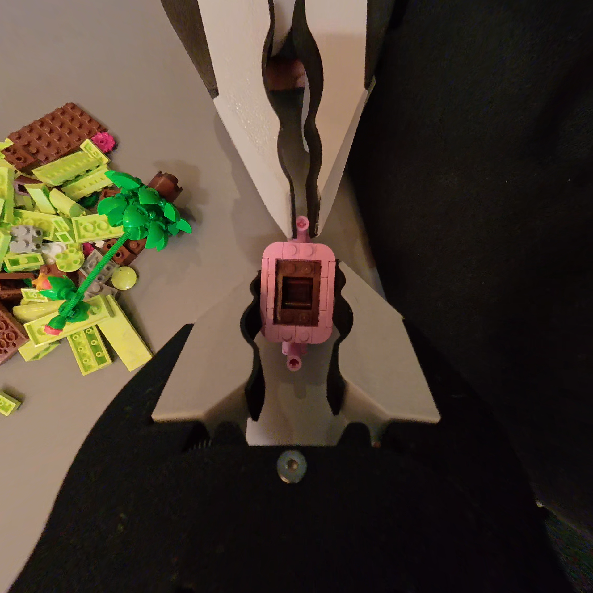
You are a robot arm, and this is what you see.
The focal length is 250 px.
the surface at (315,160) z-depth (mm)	116
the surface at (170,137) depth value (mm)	181
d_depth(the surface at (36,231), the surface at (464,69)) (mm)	32
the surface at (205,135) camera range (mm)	183
